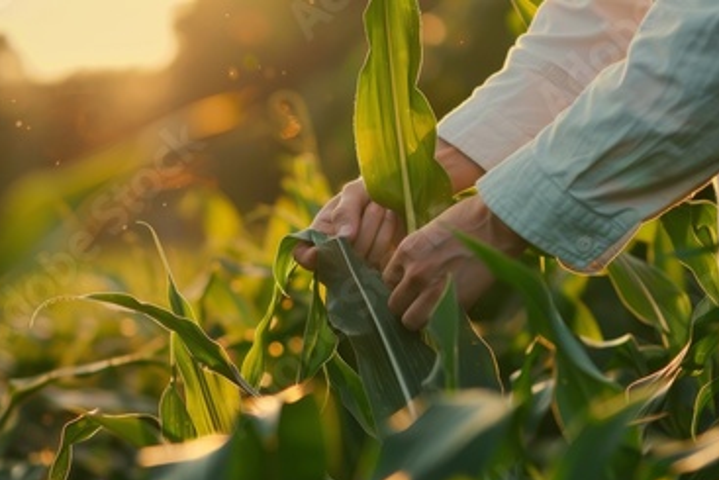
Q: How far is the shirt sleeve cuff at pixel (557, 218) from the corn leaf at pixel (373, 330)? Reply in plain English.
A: The straight-line distance between the shirt sleeve cuff at pixel (557, 218) and the corn leaf at pixel (373, 330) is 0.20m.
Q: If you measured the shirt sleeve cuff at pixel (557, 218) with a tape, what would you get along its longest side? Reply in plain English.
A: Taking its longest dimension, the shirt sleeve cuff at pixel (557, 218) measures about 0.12m.
